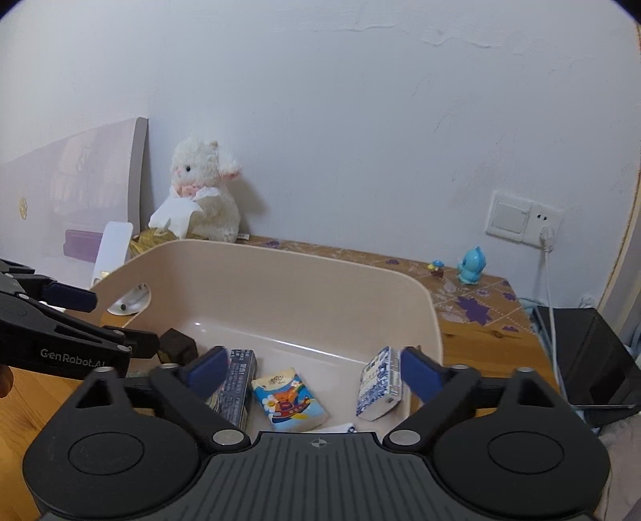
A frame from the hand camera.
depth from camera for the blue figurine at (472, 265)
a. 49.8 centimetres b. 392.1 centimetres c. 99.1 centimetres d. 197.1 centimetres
a.
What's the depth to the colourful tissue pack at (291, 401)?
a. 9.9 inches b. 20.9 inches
a.
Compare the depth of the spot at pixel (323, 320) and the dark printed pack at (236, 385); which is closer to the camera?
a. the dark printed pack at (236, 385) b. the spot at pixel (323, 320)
a.
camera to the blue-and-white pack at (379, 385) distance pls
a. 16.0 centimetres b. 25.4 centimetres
b.
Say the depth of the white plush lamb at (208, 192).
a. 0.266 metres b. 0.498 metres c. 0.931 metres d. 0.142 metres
b.
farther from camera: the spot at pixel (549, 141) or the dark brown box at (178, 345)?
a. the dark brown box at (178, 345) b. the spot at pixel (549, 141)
b.
